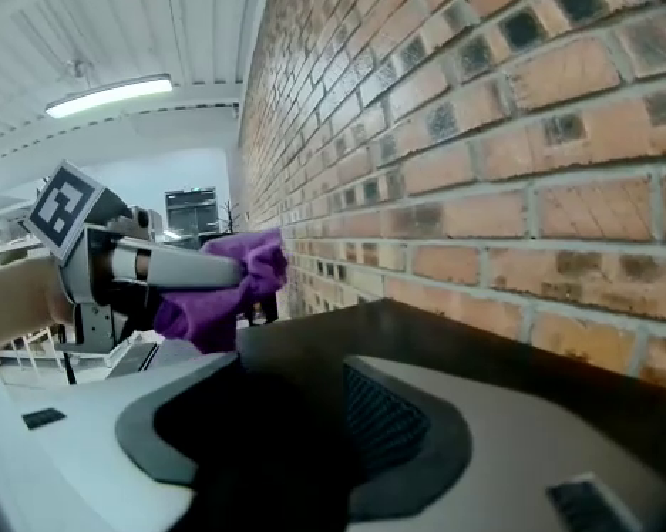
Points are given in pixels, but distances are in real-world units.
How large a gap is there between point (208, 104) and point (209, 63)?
73.1 centimetres

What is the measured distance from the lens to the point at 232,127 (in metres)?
2.196

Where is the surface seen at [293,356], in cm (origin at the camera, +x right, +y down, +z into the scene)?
(-4.0, 9.9, 22.2)

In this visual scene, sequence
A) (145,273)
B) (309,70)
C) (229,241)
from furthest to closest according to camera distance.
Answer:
(309,70) > (229,241) > (145,273)

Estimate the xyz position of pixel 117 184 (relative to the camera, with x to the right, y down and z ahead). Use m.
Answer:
(-3.353, -1.281, 2.173)

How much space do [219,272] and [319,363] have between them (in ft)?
0.444

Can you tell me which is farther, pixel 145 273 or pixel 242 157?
pixel 242 157

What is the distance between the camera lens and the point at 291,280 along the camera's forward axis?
40.24 inches

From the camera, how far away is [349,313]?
327mm

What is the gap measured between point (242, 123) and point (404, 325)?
7.915ft

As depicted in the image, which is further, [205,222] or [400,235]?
[205,222]

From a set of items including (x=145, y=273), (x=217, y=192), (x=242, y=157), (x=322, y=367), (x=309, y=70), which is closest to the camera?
(x=145, y=273)

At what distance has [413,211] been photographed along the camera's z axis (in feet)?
1.065

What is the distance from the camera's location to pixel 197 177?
9.219 ft

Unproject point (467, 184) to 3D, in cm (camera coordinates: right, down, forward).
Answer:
(16.7, -9.5, 23.9)

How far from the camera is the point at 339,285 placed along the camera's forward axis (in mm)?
582

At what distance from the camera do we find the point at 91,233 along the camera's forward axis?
87mm

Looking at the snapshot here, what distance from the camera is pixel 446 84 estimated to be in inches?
8.44

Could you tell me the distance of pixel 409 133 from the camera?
291 mm

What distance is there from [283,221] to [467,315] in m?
0.851

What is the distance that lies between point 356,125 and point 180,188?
3.539 meters

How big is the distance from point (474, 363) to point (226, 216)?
3.607 metres

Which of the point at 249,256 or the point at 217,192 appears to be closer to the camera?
the point at 249,256
